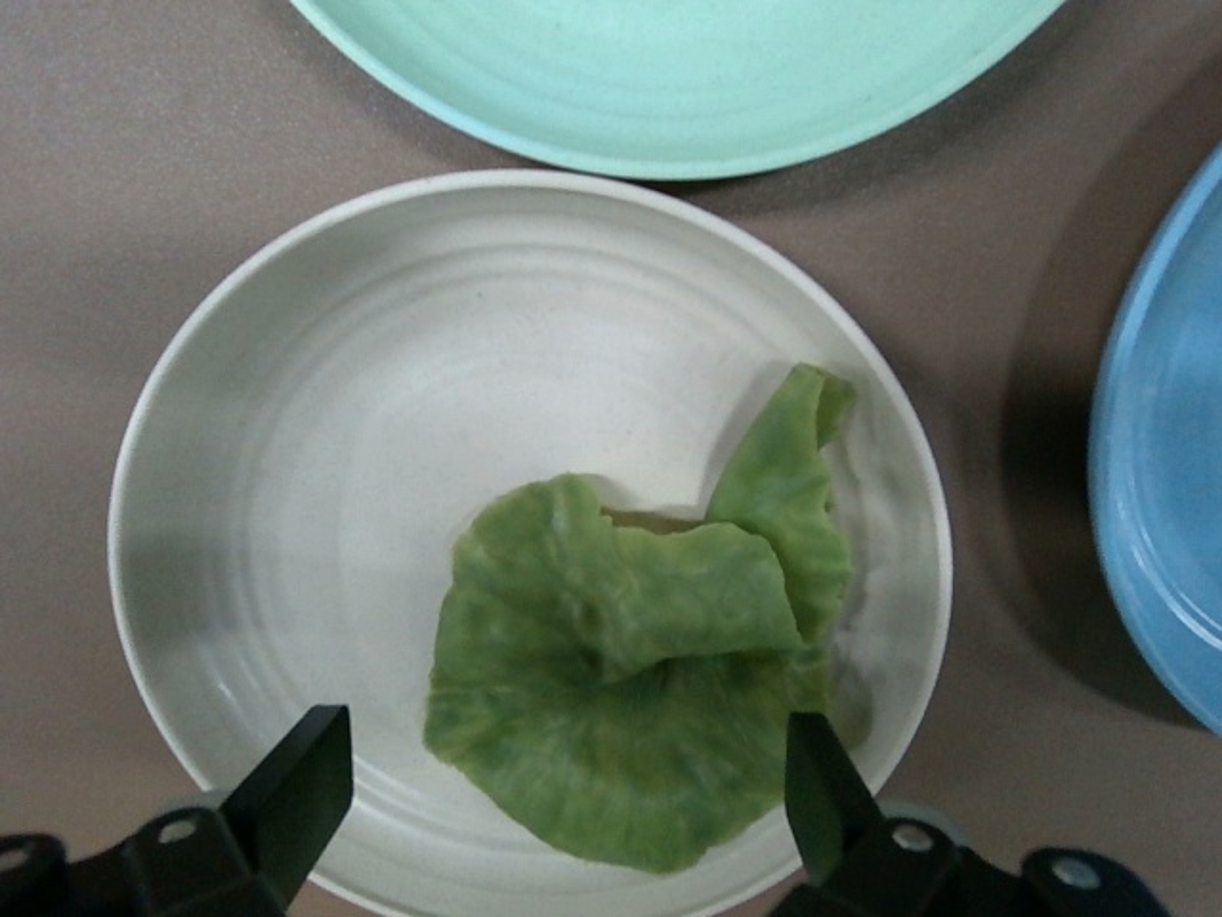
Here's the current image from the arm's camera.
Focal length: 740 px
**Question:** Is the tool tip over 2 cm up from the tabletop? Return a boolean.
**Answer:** True

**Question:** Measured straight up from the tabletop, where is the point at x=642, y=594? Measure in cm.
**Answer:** 2.3

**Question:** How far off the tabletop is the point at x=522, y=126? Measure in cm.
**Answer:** 1.9

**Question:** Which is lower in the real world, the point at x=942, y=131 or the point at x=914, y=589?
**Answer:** point at x=942, y=131

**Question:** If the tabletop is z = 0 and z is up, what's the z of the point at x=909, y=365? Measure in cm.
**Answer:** 0.0

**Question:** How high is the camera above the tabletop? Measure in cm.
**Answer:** 18.3

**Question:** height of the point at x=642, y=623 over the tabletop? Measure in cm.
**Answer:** 2.3

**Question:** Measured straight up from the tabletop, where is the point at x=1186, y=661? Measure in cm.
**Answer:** 2.0

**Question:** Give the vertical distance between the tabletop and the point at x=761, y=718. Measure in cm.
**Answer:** 1.8

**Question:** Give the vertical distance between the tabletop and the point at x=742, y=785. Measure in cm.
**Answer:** 1.7

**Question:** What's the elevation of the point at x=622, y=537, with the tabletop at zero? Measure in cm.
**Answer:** 2.1

